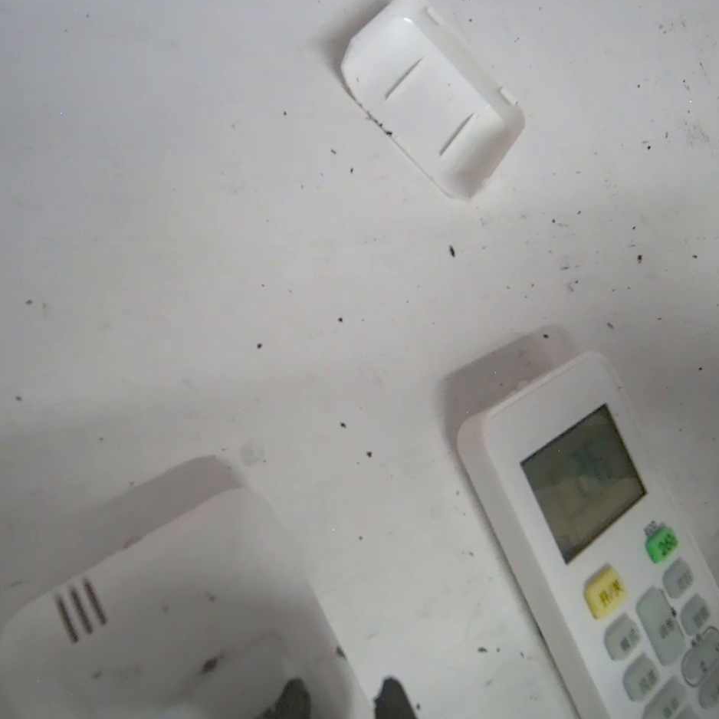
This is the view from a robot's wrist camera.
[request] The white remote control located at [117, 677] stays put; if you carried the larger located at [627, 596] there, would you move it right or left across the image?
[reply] left
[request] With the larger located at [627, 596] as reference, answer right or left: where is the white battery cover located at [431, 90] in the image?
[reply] left
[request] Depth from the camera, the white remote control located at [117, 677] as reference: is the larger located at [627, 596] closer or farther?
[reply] farther
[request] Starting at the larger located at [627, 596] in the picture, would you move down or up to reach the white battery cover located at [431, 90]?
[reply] up
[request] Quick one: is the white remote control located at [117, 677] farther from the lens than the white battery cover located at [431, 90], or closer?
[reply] closer
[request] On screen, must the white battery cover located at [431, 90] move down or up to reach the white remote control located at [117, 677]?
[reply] down
